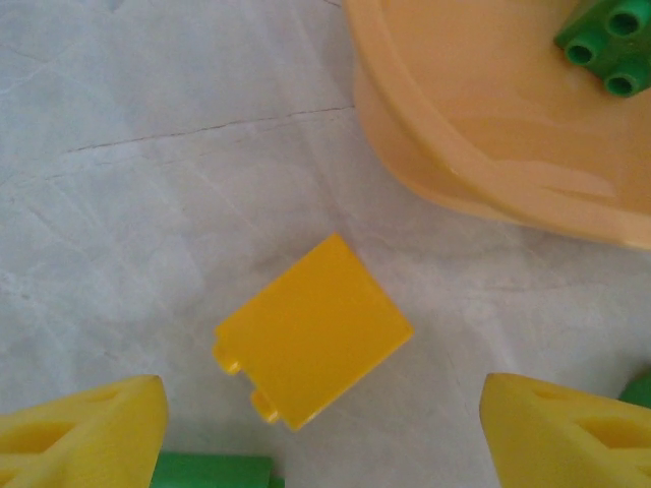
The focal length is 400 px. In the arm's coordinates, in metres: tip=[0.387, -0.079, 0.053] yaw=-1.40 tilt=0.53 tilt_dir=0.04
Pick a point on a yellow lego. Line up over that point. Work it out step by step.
Yellow lego: pixel (313, 330)
Where the gripper would land: (321, 391)
Gap right in the picture ≈ -0.002 m
Gap up in the picture ≈ 0.014 m
Picture right, in the arm's axes = (cos(yaw), sin(yaw)) = (cos(-1.40), sin(-1.40)) = (0.170, -0.985)
Picture up, in the arm's axes = (-sin(yaw), cos(yaw)) = (0.985, 0.170)
Move = gap right × picture right + gap up × picture up = -0.002 × (0.170, -0.985) + 0.014 × (0.985, 0.170) = (0.013, 0.004) m
New position = tip + move = (0.387, -0.079) + (0.013, 0.004) = (0.400, -0.075) m
Length of the move = √(0.013² + 0.004²) = 0.014 m
Already lined up (within 0.02 m)? 0.014 < 0.02, so yes
